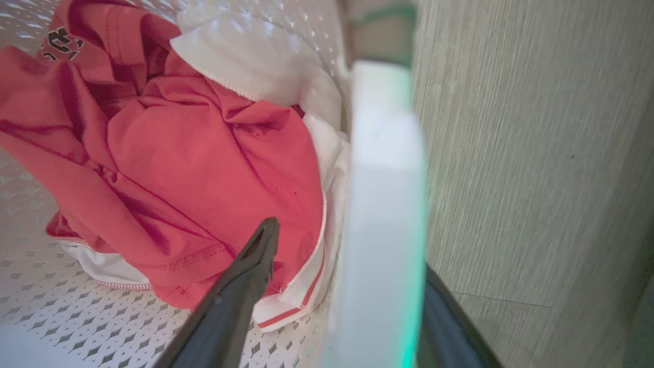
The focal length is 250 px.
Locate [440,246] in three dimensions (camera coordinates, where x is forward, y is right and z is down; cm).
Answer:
(19.1, 8.6, 4.9)

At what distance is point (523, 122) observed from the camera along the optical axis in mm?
162

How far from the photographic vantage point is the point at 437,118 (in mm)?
174

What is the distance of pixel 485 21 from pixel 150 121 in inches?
8.70

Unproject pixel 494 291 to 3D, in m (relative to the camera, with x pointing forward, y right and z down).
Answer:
(0.187, 0.125, 0.082)

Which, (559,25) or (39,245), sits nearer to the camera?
(559,25)

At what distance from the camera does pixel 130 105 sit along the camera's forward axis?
0.16m

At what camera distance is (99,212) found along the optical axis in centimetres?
15.3

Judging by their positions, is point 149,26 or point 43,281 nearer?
point 149,26

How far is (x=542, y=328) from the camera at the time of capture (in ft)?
0.62

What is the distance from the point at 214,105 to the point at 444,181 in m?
0.16

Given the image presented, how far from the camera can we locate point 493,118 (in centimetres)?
16.6

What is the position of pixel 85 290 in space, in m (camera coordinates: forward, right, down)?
(0.201, -0.197, 0.089)

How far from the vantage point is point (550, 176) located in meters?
0.16

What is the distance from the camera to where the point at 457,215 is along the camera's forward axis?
7.25 inches

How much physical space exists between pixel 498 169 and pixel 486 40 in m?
0.08

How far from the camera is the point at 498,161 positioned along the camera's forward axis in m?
0.17

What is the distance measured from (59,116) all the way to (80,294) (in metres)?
0.14

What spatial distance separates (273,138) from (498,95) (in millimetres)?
148
